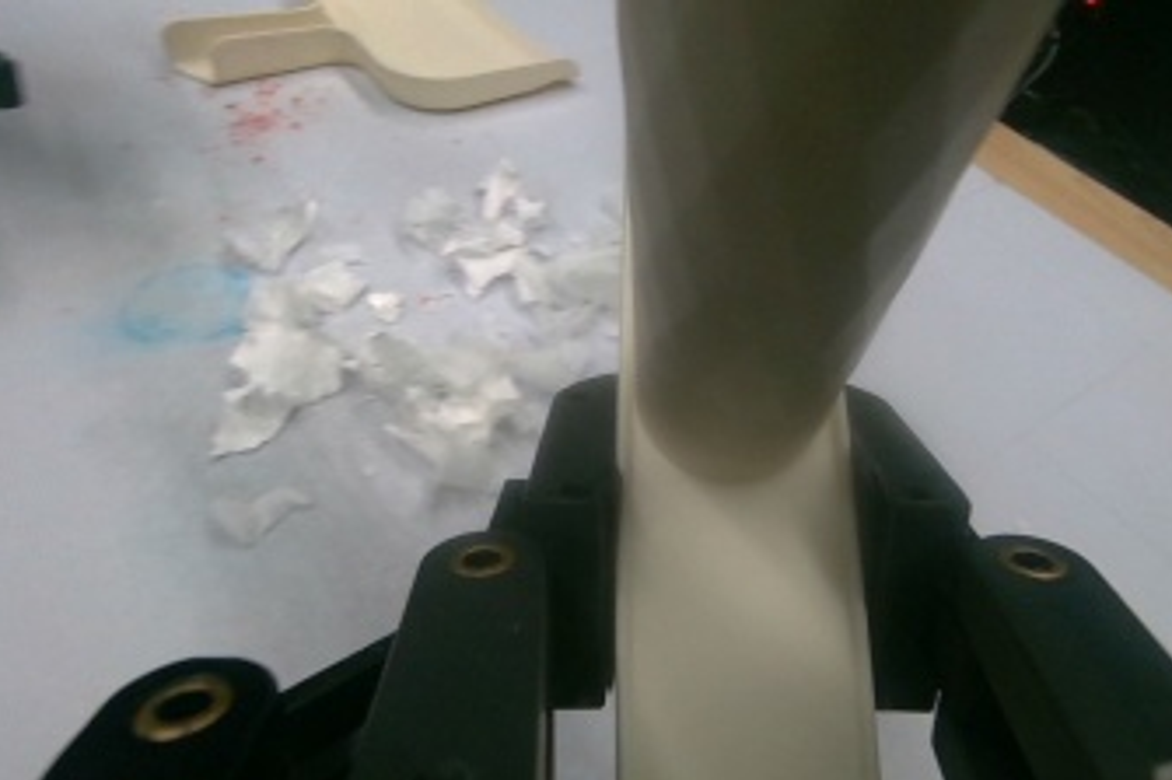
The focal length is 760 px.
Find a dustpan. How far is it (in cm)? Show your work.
Location: (439, 50)
Opposite edges: (173, 55), (558, 55)
Apparent size = 558 - 173 = 385 px
Real size ≈ 19.9 cm
Depth = focal length * real size / apparent size = 760 * 19.9 / 385 = 39.3 cm
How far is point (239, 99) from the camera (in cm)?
37.6
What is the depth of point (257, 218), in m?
0.321
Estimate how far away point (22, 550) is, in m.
0.217
